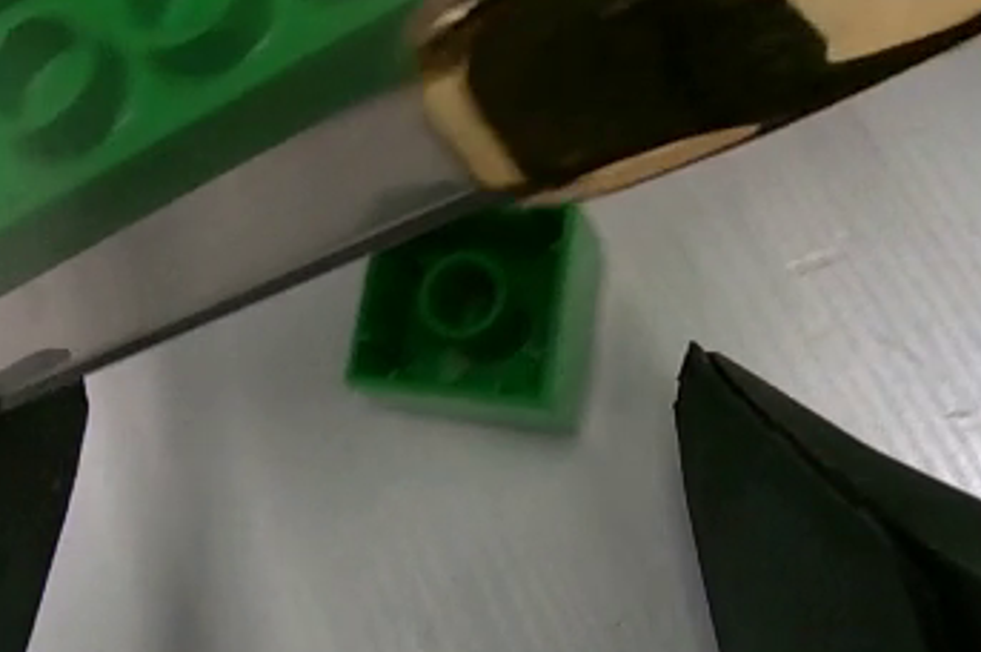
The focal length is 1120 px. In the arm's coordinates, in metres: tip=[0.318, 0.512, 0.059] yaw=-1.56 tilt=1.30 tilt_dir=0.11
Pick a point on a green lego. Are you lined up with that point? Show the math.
Green lego: at (476, 310)
Going straight down, the gripper lands at: (455, 439)
Offset right in the image ≈ 0.006 m
Offset up in the image ≈ 0.017 m
Image right, in the arm's axes = (cos(yaw), sin(yaw)) = (cos(-1.56), sin(-1.56)) = (0.011, -1.000)
Image up, in the arm's axes = (-sin(yaw), cos(yaw)) = (1.000, 0.011)
Move = offset right * image right + offset up * image up = 0.006 * (0.011, -1.000) + 0.017 * (1.000, 0.011) = (0.017, -0.006) m
New position = tip + move = (0.318, 0.512) + (0.017, -0.006) = (0.335, 0.506) m
Distance to move = sqrt(0.017^2 + (-0.006)^2) = 0.018 m
Lined up (within 0.02 m)? 0.018 < 0.02, so yes
